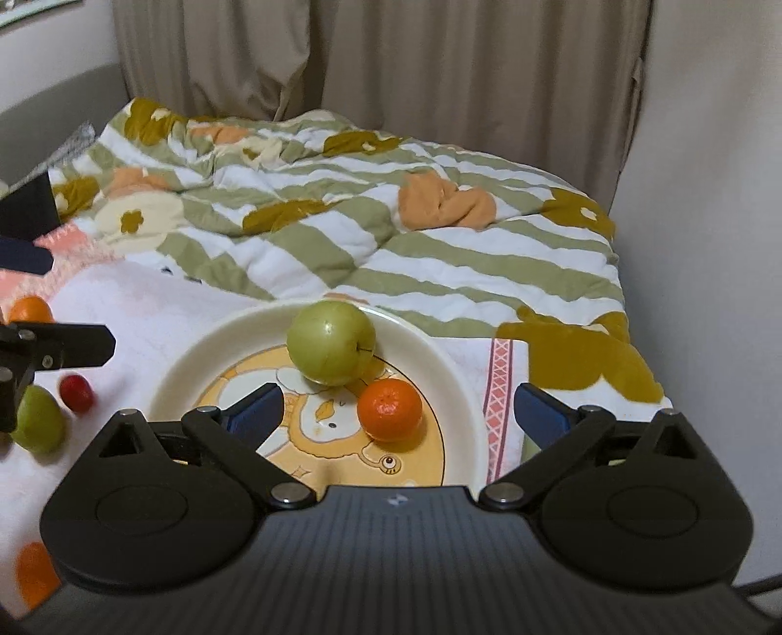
[request] Thinking about their actual sizes, which is smaller, the green apple at pixel column 330, row 336 or the smaller orange at pixel column 389, row 409?
[reply] The smaller orange.
[request] what's the camera-frame offset from the smaller orange at pixel column 389, row 409 to the green apple at pixel column 330, row 336 (left/right, up/down, forward/back)? Answer in inches.
[reply] Left by 1.4 inches, then up by 1.5 inches, then forward by 0.6 inches.
